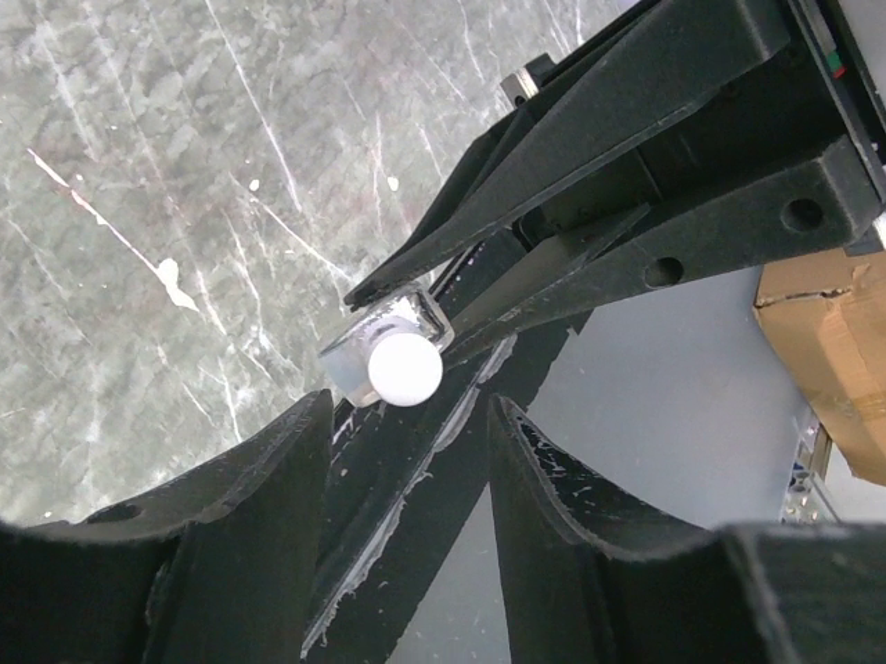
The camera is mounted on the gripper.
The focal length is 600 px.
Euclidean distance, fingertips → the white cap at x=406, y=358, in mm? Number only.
30
